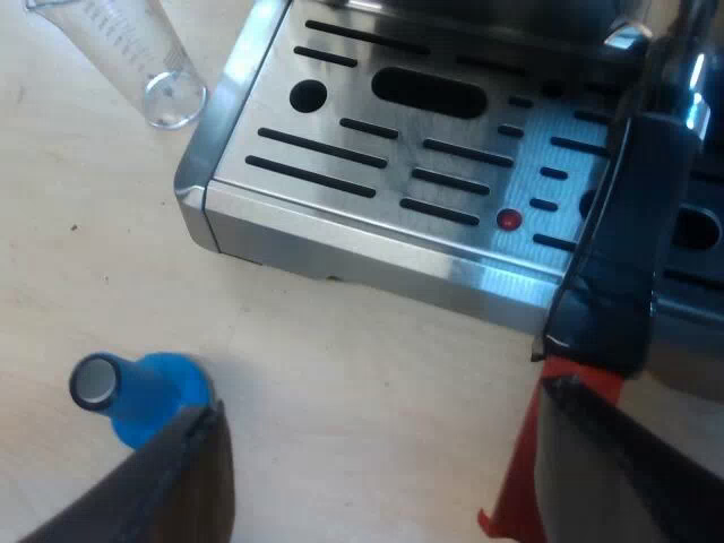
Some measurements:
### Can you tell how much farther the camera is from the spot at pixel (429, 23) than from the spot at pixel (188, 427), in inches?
approx. 9.3 inches

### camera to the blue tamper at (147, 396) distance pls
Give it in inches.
approx. 12.3 inches

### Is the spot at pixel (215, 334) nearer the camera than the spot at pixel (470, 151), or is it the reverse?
the spot at pixel (470, 151)

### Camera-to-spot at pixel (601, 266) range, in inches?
approx. 7.2 inches

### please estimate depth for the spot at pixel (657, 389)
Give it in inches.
approx. 12.8 inches

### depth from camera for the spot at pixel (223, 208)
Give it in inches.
approx. 12.9 inches

